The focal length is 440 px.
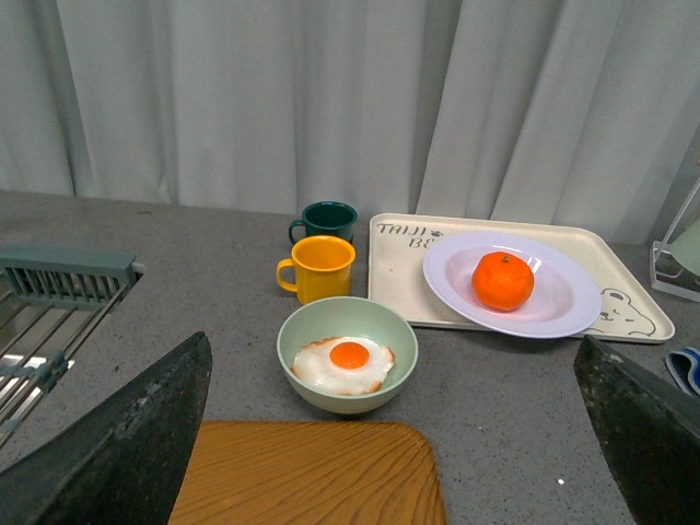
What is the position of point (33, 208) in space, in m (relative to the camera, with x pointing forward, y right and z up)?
(0.753, -0.551, 0.106)

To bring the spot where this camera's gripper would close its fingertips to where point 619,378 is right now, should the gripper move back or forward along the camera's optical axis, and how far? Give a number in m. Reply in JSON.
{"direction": "back", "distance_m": 0.017}

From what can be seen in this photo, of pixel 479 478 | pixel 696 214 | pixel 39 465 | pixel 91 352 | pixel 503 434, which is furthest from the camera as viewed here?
pixel 696 214

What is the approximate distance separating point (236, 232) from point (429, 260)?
0.314 m

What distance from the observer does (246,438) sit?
37.9 cm

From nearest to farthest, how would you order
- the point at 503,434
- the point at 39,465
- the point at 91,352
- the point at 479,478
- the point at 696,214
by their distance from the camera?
the point at 39,465
the point at 479,478
the point at 503,434
the point at 91,352
the point at 696,214

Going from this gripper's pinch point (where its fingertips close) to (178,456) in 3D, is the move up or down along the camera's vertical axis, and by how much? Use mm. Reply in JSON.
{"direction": "down", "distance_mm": 18}

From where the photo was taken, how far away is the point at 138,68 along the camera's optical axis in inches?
25.60

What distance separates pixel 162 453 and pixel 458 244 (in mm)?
604

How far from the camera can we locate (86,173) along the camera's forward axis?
2.517ft

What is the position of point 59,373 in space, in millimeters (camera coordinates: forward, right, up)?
(476, -319, -115)

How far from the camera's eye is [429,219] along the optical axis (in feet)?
2.441

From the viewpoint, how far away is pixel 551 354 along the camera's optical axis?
0.505 m

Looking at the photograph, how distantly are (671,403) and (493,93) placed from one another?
63.5 centimetres

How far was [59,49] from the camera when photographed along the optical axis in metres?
0.653

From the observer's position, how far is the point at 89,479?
6.0cm

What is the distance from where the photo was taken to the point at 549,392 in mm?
455

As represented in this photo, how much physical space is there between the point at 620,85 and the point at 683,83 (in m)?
0.076

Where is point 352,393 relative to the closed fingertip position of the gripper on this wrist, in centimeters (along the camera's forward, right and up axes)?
(30.6, -0.7, -9.8)

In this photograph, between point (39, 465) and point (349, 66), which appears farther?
point (349, 66)

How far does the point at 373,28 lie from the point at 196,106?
0.950 feet

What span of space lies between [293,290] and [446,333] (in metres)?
0.196

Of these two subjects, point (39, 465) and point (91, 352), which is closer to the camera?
point (39, 465)

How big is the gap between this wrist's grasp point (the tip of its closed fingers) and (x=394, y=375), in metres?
0.337

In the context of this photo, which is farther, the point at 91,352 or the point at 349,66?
the point at 349,66

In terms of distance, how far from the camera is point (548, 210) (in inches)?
28.10

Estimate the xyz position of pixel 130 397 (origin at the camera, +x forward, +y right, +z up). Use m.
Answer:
(0.075, -0.038, -0.022)
